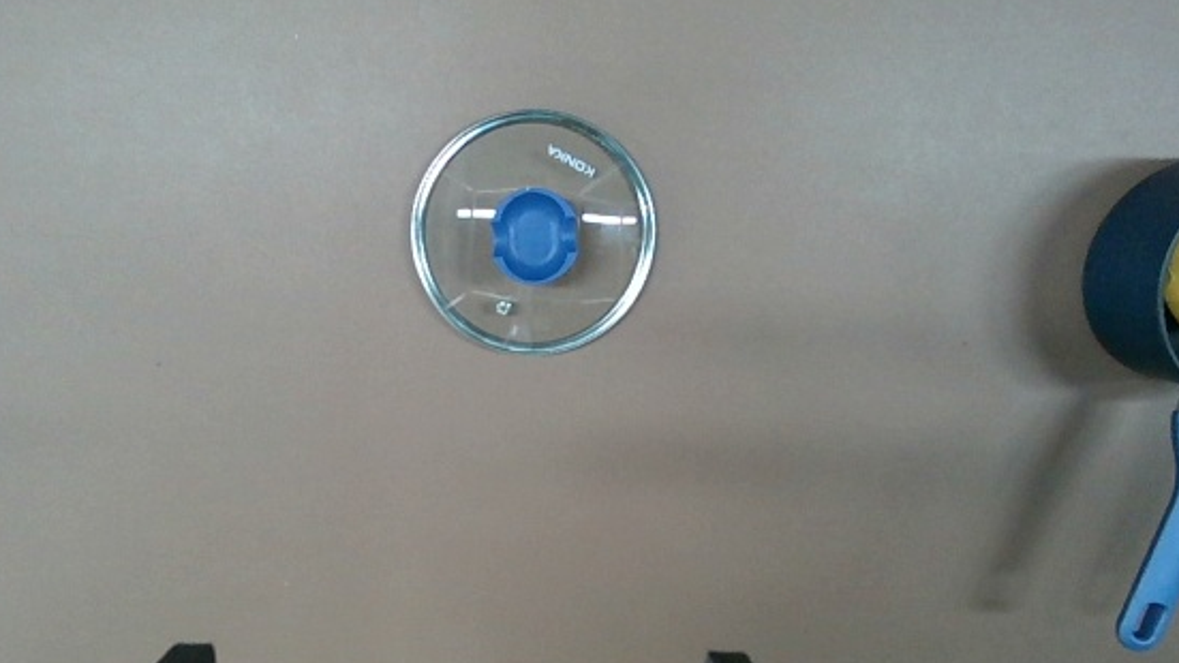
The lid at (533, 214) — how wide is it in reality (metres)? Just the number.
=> 0.17
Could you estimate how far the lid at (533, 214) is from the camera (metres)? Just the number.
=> 0.54
